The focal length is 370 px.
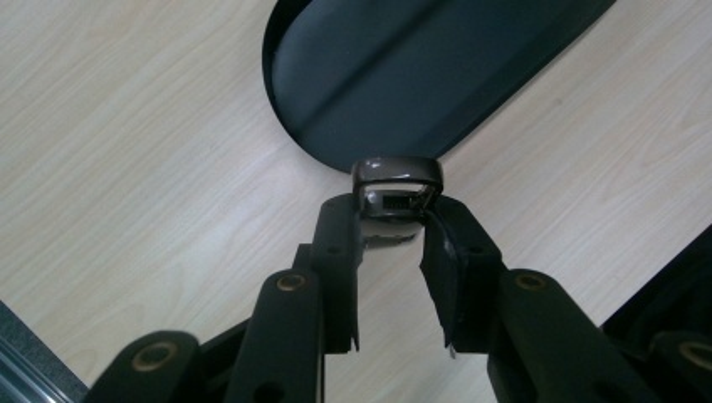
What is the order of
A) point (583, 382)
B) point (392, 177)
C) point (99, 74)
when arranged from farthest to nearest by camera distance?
point (99, 74) > point (392, 177) > point (583, 382)

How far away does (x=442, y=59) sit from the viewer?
269 millimetres

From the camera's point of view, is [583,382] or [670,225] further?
[670,225]

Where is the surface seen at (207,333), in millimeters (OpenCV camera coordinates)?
(-111, 98, 270)

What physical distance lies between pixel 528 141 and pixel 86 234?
335mm

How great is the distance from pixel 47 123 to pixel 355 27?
233 mm

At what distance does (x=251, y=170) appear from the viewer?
0.877 ft

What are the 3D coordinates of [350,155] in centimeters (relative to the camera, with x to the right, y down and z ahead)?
(-0.5, -3.4, 27.0)

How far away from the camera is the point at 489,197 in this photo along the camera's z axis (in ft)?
0.900

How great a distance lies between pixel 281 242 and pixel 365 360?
0.109 metres

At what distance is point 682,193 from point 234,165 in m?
0.342

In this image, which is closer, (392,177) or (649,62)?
(392,177)

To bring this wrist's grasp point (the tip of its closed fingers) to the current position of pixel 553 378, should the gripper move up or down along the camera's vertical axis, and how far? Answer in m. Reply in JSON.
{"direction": "down", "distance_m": 0.017}

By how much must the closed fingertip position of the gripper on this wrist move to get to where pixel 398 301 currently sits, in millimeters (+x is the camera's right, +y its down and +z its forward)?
(22, 68, 161)

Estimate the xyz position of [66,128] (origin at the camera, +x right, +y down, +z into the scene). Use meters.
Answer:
(-0.210, -0.053, 0.262)

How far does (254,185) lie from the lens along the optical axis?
26.8cm

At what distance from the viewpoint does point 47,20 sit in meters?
0.259

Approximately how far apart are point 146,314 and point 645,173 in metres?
0.392

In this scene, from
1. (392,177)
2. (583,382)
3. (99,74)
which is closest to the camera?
(583,382)

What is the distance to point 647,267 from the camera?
28.0 centimetres

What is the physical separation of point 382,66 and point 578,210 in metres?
0.185

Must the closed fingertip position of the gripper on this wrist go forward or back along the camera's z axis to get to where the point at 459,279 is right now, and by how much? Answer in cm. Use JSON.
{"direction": "back", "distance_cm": 3.7}

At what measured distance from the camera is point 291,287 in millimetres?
70

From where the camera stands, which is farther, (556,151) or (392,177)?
(556,151)

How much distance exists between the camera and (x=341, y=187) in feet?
0.888

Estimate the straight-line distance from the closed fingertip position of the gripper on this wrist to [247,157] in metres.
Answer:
0.182

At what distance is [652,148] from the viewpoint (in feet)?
0.910
